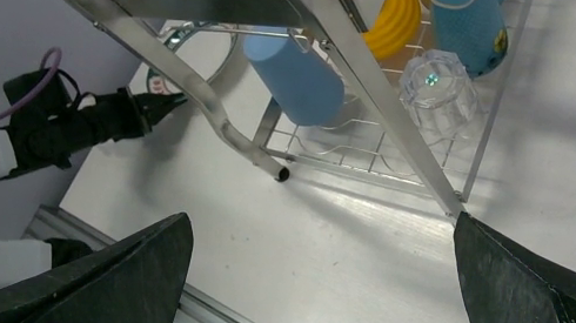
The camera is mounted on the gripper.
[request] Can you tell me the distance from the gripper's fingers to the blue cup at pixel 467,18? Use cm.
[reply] about 37.7 centimetres
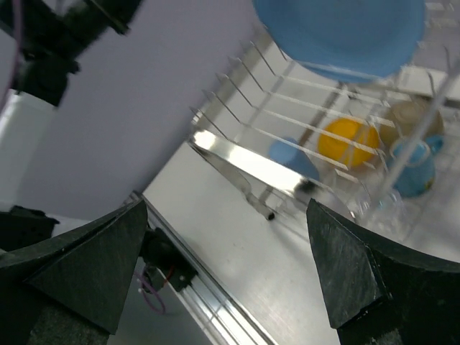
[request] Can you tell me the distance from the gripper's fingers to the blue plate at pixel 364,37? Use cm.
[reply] about 28.6 centimetres
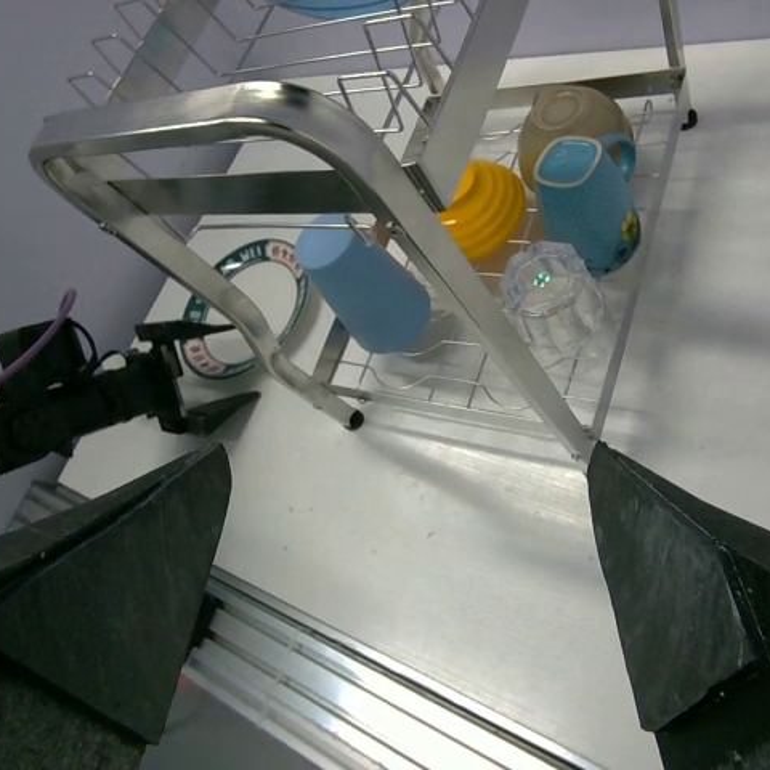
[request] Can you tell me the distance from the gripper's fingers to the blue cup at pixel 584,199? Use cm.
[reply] about 39.0 centimetres
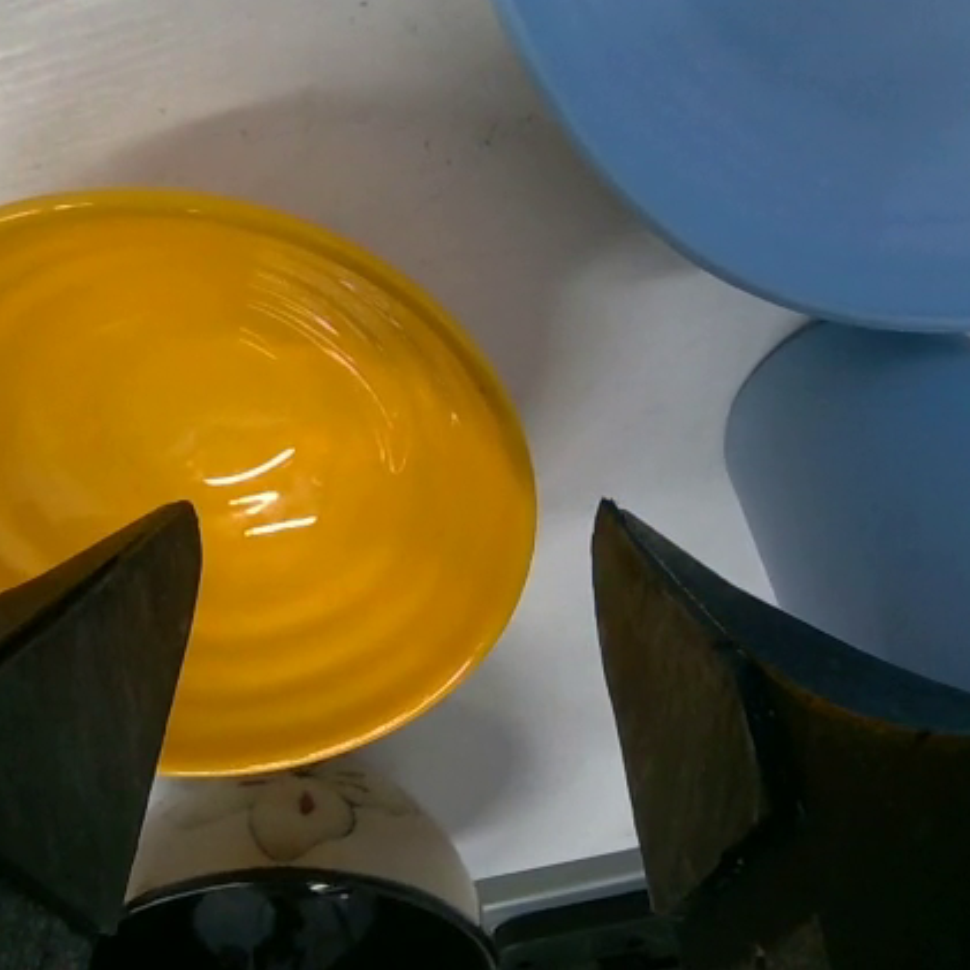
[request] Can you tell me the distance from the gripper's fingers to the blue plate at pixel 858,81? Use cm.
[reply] about 11.9 centimetres
